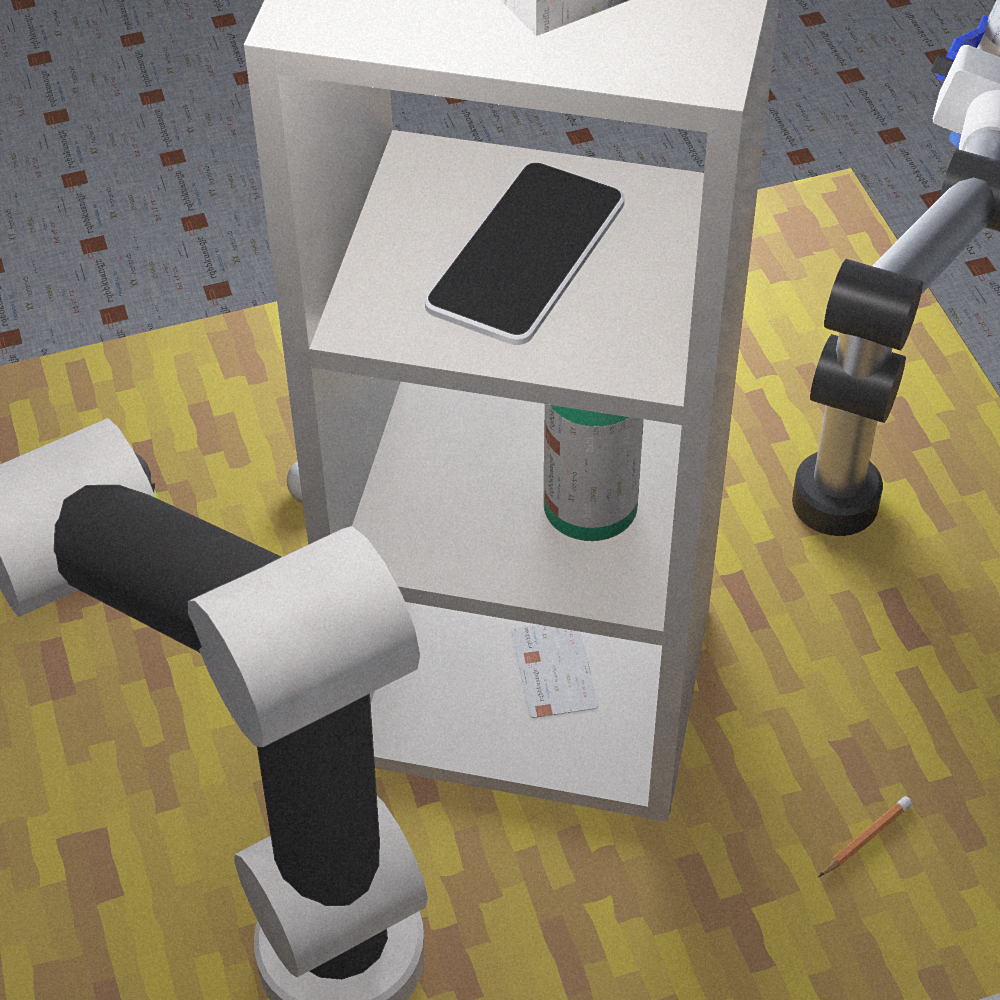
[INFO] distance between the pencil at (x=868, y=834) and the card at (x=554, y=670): 0.9 feet
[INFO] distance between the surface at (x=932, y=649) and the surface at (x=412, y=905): 1.7 feet
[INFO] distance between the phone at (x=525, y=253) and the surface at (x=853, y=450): 1.6 feet
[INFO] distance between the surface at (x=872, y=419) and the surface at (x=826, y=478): 0.3 feet
